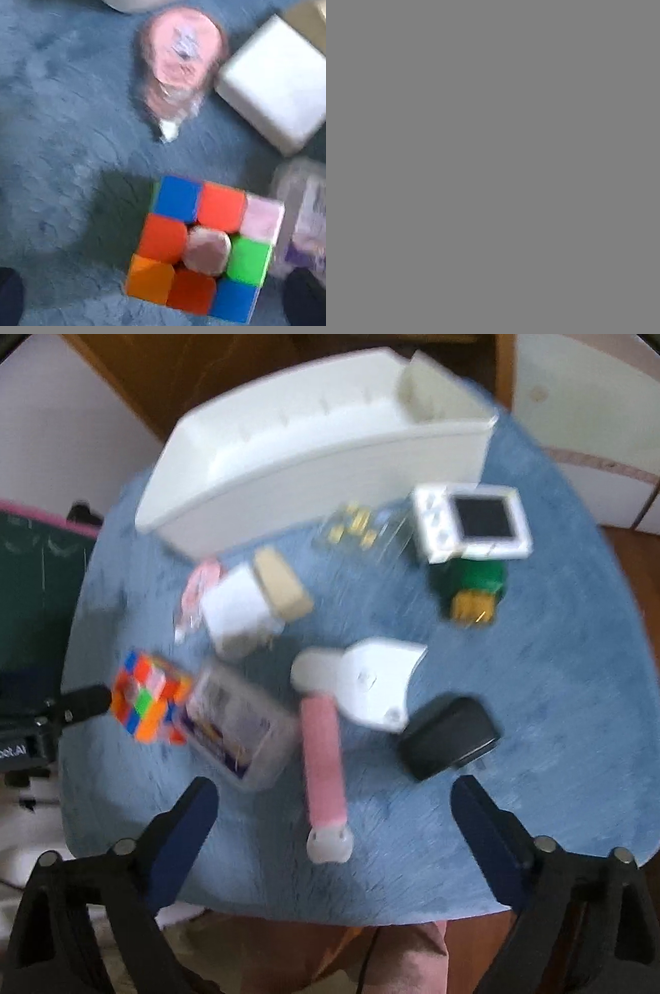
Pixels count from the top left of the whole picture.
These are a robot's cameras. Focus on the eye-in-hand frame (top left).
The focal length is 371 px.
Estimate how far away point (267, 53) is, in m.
0.181
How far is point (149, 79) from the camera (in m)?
0.201
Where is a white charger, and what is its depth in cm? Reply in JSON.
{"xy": [281, 83], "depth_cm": 17.9}
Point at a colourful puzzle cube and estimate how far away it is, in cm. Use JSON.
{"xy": [202, 248], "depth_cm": 14.8}
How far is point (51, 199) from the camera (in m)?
0.207
